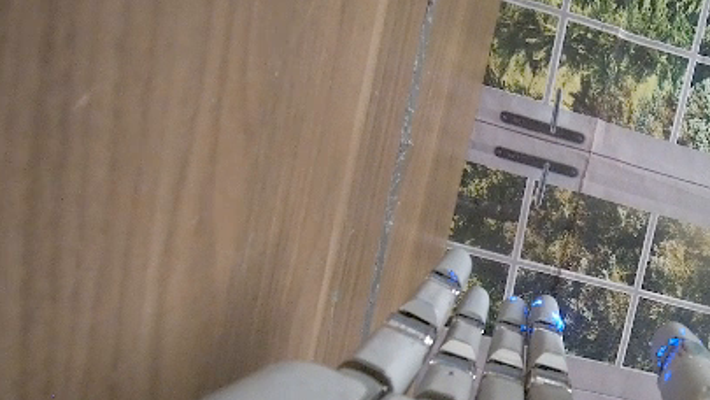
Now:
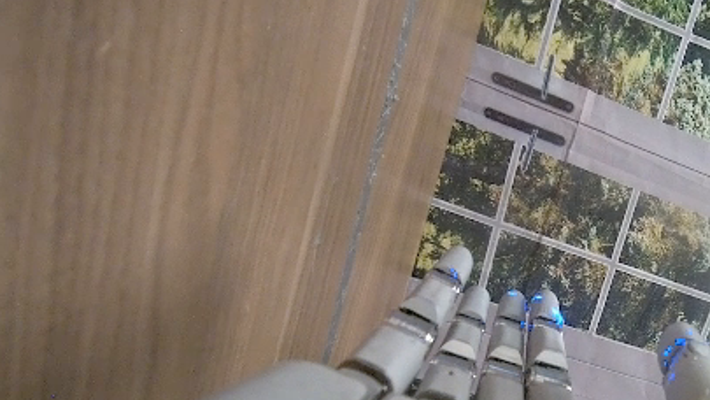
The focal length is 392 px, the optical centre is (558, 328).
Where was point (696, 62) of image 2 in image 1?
[705, 81]
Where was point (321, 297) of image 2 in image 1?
[340, 357]
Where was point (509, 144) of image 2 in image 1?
[521, 181]
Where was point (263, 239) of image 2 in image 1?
[277, 303]
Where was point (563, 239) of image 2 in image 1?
[583, 271]
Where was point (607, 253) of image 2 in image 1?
[629, 281]
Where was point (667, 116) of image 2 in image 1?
[680, 137]
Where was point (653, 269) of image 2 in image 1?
[678, 293]
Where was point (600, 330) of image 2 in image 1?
[628, 361]
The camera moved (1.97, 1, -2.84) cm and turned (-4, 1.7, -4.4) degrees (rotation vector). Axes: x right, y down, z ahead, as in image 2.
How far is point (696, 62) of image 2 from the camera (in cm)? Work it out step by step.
Same point in image 1: (705, 81)
Lens distortion: small, but non-square pixels can throw off triangulation
Estimated depth ≈ 58.7 cm
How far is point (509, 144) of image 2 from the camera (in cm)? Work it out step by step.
Same point in image 1: (521, 181)
Lens distortion: small, but non-square pixels can throw off triangulation
Estimated depth ≈ 58.8 cm
